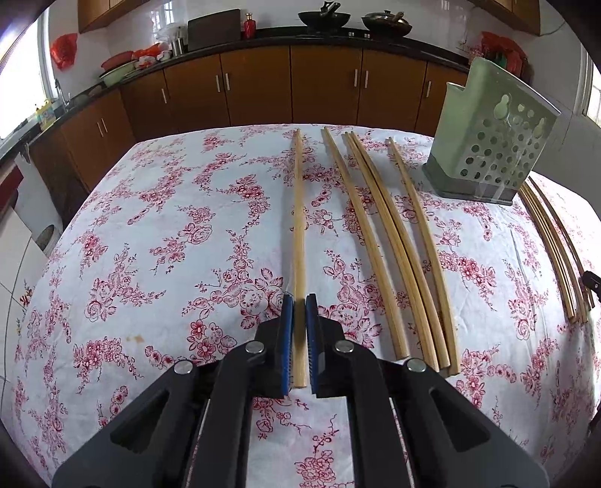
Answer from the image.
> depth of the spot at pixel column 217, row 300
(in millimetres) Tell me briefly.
The range from the camera to the spot at pixel column 217, row 300 is 133 millimetres.
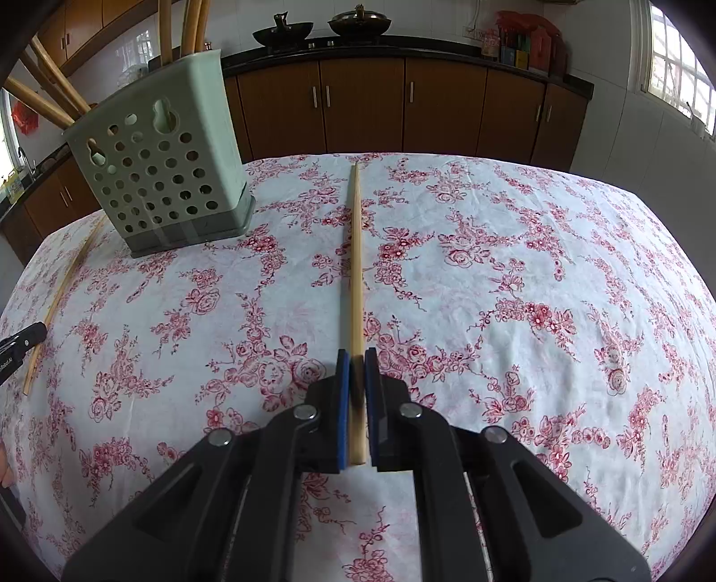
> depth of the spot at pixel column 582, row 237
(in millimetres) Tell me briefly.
The range from the camera to the spot at pixel column 582, row 237 is 197 millimetres.
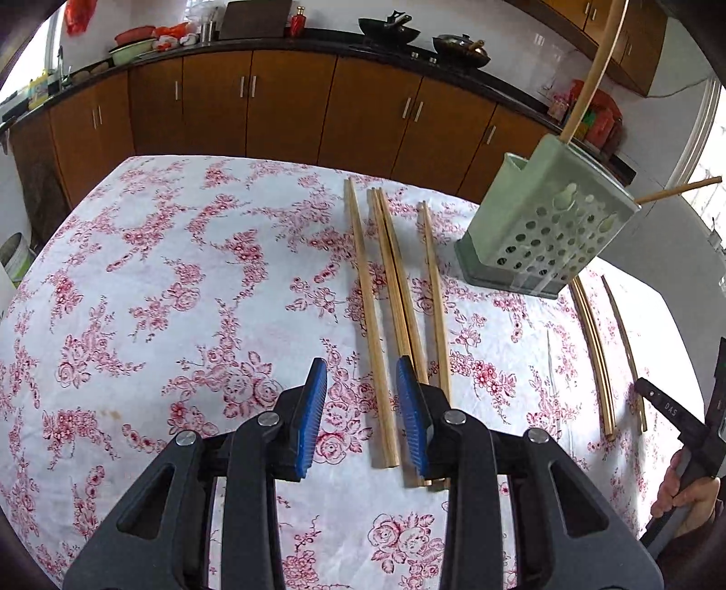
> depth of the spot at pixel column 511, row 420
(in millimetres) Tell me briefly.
The range from the camera to the spot at pixel column 511, row 420 is 157 millimetres.
